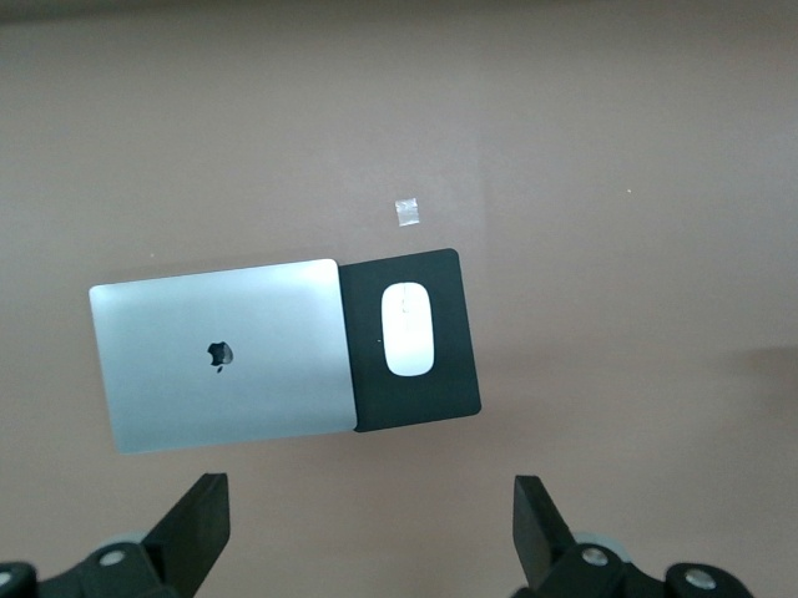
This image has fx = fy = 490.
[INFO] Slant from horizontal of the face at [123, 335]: 2 degrees
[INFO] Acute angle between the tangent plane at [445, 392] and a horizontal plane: 1 degree
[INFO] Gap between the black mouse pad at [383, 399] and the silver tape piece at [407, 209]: 3.5 cm
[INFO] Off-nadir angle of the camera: 4 degrees
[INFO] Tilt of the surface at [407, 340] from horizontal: 1 degree
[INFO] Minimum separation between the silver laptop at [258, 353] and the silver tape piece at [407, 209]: 8.9 cm
